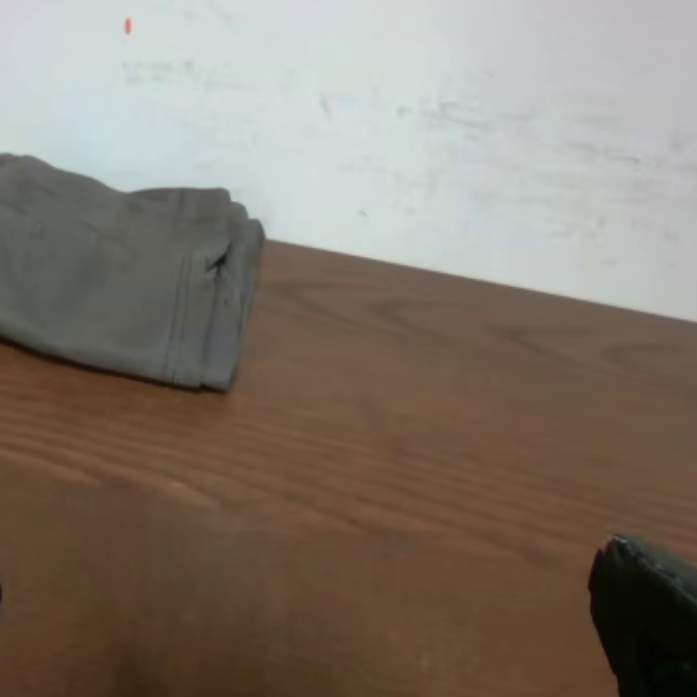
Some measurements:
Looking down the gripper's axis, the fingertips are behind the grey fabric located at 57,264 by 34 cm.
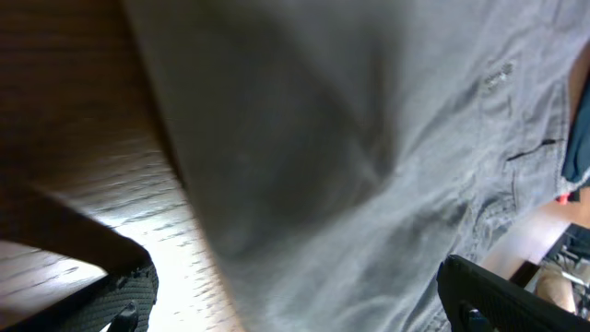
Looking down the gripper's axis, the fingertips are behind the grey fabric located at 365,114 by 6 cm.
